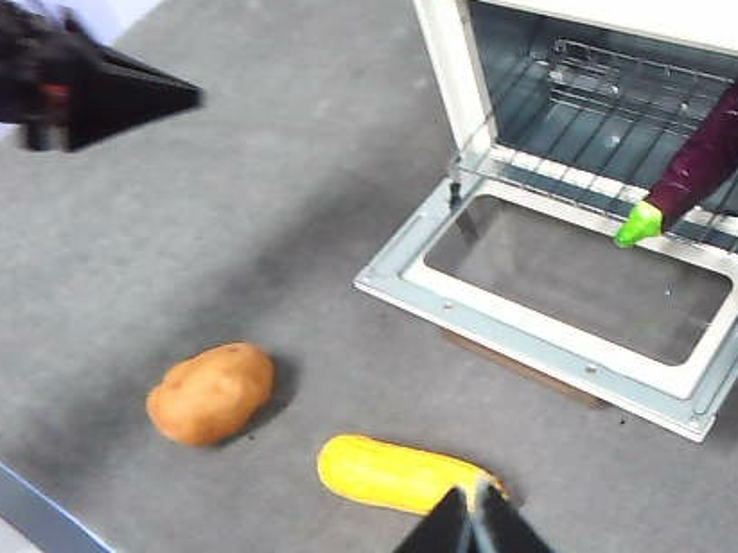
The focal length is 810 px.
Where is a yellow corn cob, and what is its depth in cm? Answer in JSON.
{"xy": [397, 469], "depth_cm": 53.3}
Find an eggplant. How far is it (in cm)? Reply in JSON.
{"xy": [704, 158], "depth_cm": 53.3}
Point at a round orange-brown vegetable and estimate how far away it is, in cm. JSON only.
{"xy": [210, 394], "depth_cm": 58.4}
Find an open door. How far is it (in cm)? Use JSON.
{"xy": [579, 288], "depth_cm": 64.0}
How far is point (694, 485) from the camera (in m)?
0.531
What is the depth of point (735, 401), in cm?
55.9
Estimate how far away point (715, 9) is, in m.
0.472
